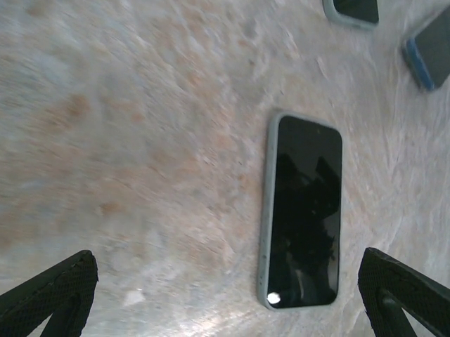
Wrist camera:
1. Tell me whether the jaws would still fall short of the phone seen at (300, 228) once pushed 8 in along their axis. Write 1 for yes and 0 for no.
0
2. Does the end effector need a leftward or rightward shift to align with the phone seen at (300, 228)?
right
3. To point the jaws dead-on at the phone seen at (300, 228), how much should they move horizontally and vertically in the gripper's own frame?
2.2 in to the right, 2.5 in down
